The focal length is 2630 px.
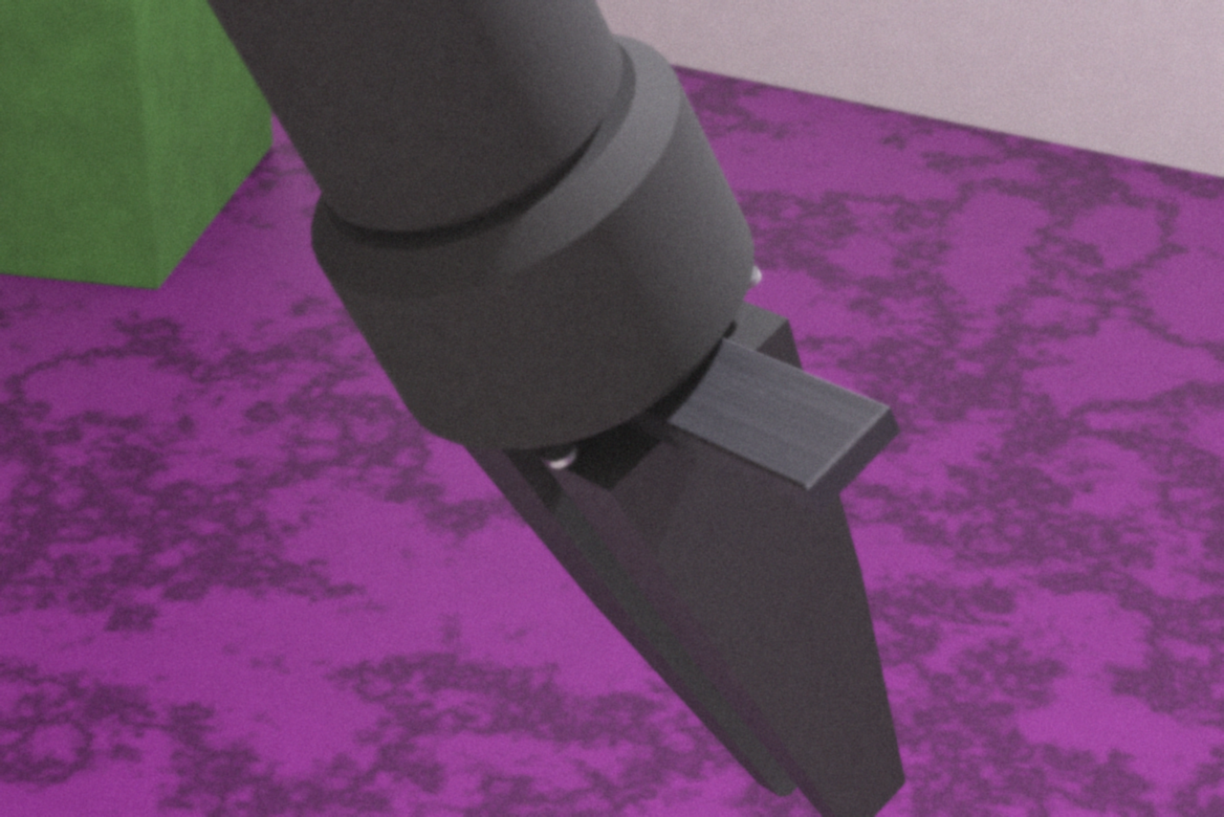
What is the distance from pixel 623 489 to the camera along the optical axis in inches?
15.70

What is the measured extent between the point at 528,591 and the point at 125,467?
1.600 feet

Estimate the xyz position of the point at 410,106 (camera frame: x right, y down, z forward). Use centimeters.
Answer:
(-2.8, -4.1, 36.1)

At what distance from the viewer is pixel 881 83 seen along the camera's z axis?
359.2 cm

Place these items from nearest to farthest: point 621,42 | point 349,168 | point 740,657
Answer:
point 349,168 → point 621,42 → point 740,657

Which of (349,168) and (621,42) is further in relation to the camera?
(621,42)

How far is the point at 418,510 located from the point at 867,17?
1.211 m

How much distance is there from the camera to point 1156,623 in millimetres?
2510

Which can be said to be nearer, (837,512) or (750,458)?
(750,458)

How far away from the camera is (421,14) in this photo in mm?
353

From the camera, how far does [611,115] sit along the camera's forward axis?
38.3 cm

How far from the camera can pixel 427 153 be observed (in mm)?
366

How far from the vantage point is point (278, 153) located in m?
3.459

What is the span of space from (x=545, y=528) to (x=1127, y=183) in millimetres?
3040

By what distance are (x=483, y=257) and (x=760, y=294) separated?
2.746 metres

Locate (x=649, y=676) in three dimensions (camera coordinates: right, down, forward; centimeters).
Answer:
(3.5, 24.8, 242.8)

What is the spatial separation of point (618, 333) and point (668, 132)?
0.099 ft

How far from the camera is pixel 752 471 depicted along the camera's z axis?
381 millimetres

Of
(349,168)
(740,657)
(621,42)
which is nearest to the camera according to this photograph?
(349,168)

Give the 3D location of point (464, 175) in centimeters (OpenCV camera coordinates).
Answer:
(-2.1, -3.3, 36.8)

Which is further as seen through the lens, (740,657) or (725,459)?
(740,657)

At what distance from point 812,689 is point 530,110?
0.425 feet

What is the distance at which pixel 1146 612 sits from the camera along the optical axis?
2.525 meters
